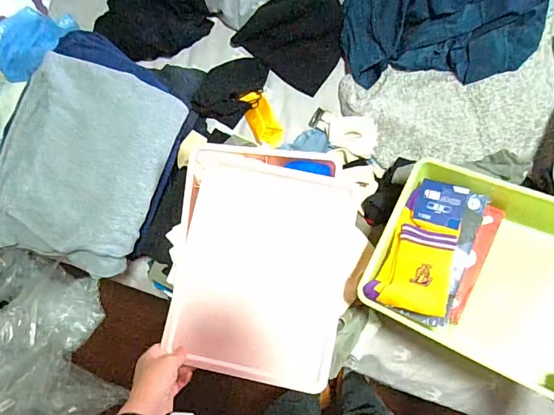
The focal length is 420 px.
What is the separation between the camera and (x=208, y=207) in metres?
0.642

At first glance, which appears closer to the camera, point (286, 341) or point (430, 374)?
point (286, 341)

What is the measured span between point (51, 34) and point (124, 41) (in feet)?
0.500

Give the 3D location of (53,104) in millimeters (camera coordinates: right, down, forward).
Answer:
(-363, -168, 676)

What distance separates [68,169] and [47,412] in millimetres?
929

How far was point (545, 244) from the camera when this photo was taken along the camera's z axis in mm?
643

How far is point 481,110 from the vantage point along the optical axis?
735 millimetres

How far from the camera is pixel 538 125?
2.231 feet

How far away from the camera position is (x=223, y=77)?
852mm

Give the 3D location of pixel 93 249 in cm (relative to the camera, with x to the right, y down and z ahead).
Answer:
(-28.2, 6.5, 64.3)

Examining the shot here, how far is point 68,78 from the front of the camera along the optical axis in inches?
26.75

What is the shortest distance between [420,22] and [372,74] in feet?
0.392

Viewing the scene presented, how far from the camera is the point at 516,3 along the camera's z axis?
68.3 centimetres

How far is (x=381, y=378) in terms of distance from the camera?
0.781m

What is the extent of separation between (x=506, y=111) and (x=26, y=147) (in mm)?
794

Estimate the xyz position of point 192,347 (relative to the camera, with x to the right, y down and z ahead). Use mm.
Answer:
(-121, 203, 605)

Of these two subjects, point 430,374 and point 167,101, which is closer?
point 167,101

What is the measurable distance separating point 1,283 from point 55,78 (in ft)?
2.840

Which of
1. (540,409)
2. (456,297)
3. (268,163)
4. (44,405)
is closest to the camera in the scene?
(456,297)

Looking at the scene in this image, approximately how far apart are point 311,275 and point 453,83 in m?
0.441

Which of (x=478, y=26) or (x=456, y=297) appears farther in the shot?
(x=478, y=26)

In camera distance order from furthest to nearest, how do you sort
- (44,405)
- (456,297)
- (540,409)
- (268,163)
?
(44,405) > (540,409) > (268,163) > (456,297)

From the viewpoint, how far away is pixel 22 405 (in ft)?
3.942
